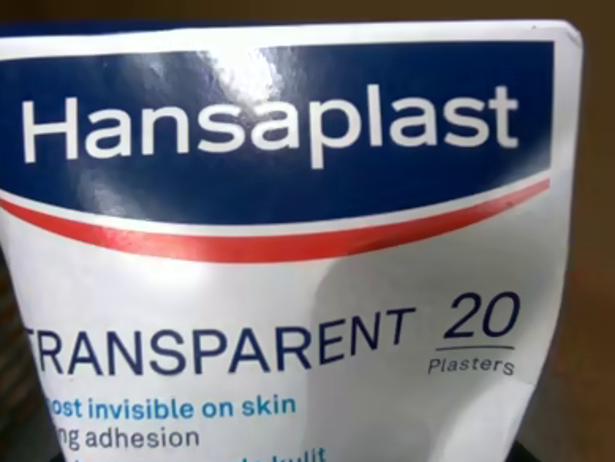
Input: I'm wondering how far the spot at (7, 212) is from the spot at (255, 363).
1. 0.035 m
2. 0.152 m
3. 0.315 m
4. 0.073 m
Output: 1
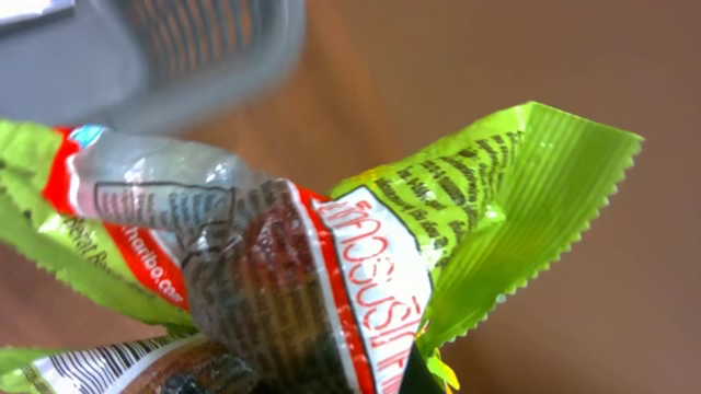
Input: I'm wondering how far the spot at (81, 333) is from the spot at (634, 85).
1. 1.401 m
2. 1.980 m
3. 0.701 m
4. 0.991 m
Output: 3
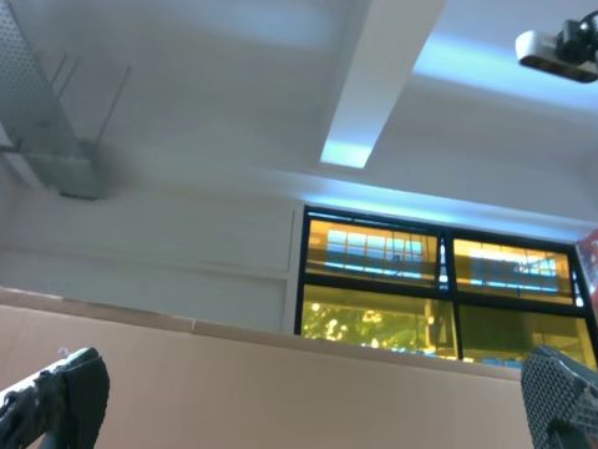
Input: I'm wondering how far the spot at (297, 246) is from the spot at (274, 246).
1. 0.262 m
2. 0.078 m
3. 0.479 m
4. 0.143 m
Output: 4
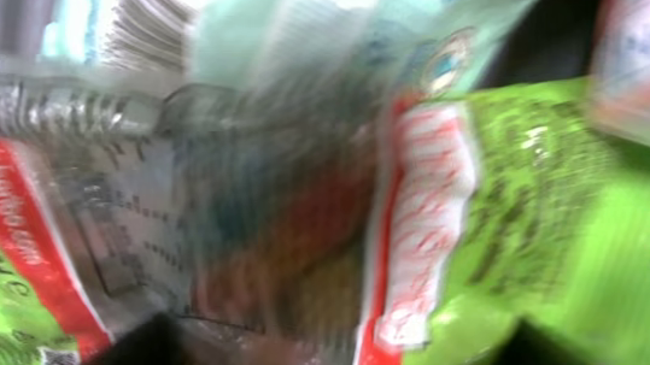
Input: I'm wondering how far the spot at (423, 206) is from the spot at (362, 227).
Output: 0.012 m
